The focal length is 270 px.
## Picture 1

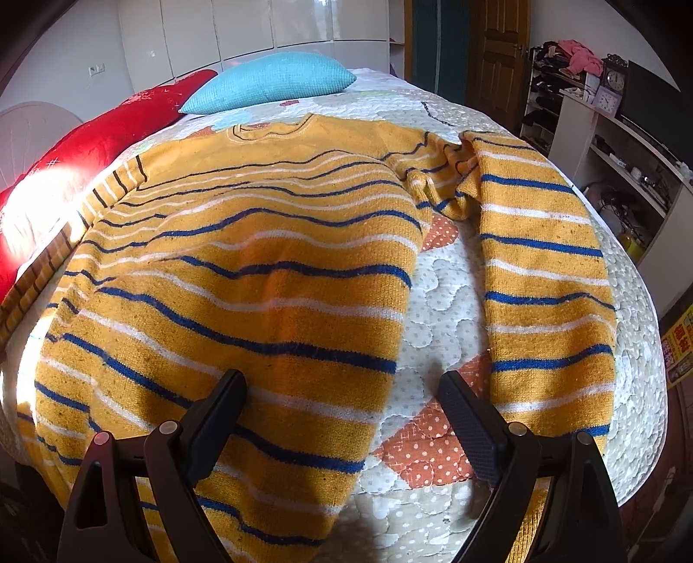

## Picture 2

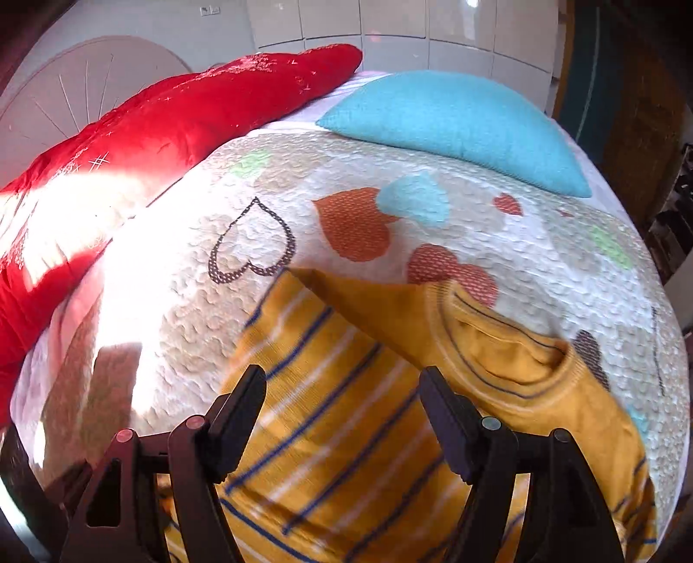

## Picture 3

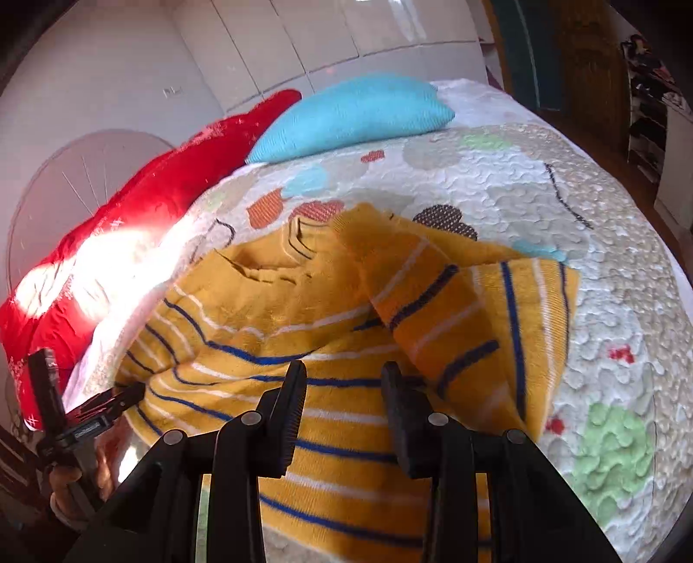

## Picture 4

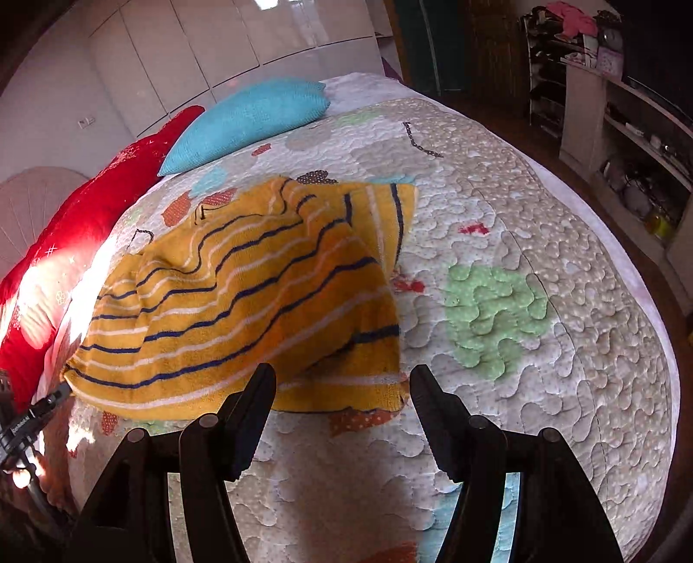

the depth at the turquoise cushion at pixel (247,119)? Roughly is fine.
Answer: Approximately 46 cm
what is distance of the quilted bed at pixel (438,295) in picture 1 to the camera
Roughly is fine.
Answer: Approximately 15 cm
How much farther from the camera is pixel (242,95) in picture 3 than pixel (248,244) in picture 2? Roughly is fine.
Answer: 133 cm
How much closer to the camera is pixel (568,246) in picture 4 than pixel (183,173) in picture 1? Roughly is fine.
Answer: 11 cm
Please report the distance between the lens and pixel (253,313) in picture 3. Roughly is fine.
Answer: Approximately 23 cm
